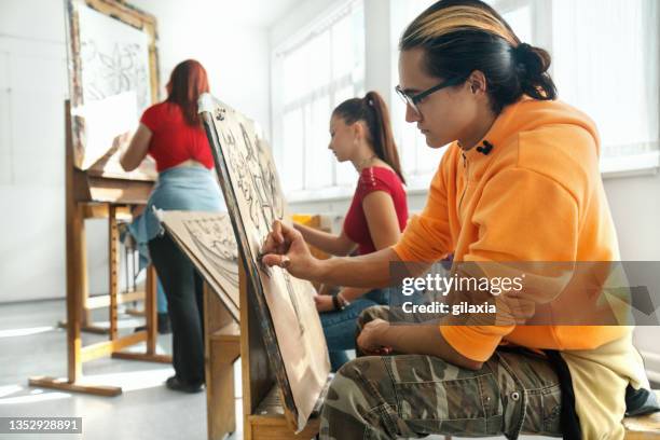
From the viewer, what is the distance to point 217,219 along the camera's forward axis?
150cm

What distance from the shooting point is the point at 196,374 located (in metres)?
2.04

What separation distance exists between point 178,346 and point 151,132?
2.93ft

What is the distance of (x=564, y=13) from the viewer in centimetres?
242

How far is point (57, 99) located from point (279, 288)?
4604 mm

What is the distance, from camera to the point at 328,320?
1.32 meters

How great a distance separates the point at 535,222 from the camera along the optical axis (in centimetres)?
62

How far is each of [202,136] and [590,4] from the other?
186 centimetres

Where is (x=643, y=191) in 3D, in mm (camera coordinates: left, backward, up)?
(-1286, -2062, 117)

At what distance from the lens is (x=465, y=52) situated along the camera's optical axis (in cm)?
74

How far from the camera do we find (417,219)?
1053 mm

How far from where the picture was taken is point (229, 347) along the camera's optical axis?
55.6 inches

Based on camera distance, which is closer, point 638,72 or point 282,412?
point 282,412

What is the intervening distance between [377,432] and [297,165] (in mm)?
5070

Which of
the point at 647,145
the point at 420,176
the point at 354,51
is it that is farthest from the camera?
the point at 354,51

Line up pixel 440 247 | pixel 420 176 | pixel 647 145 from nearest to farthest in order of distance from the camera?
1. pixel 440 247
2. pixel 647 145
3. pixel 420 176

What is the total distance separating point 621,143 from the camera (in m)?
2.20

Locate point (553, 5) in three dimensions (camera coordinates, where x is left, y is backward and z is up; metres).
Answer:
(-1.10, -2.47, 1.05)

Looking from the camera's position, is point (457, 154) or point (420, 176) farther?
point (420, 176)

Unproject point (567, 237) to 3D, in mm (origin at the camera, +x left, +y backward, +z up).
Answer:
(-299, -631, -22)

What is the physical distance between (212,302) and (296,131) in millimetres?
4342

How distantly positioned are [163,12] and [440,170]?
5193 millimetres

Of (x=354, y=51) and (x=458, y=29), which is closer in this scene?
(x=458, y=29)
